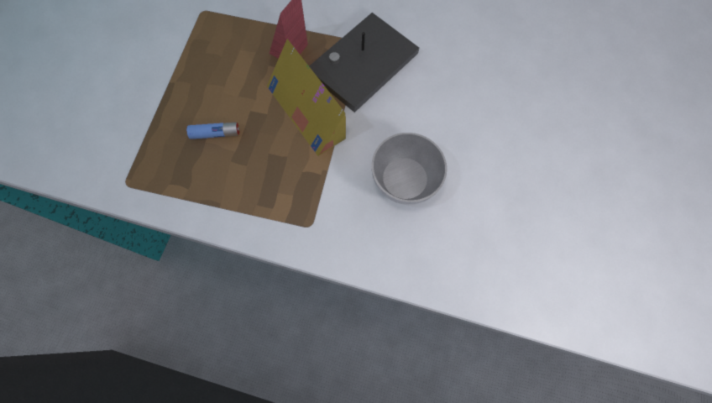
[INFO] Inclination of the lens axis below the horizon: 71°
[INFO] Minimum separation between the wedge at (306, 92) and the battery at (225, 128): 65 mm
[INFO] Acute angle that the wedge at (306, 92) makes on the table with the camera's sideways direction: 55°
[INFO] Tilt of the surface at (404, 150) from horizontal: 58°
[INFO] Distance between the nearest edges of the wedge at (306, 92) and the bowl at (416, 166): 52 mm
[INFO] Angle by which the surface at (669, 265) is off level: 0°
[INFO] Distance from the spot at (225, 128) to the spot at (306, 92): 119 mm
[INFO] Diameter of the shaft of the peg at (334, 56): 14 mm
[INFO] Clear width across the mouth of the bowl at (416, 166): 88 mm
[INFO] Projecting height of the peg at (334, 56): 8 mm
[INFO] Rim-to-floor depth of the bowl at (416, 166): 39 mm
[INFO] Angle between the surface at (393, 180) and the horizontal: 0°
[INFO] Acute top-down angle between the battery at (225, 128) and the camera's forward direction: 81°
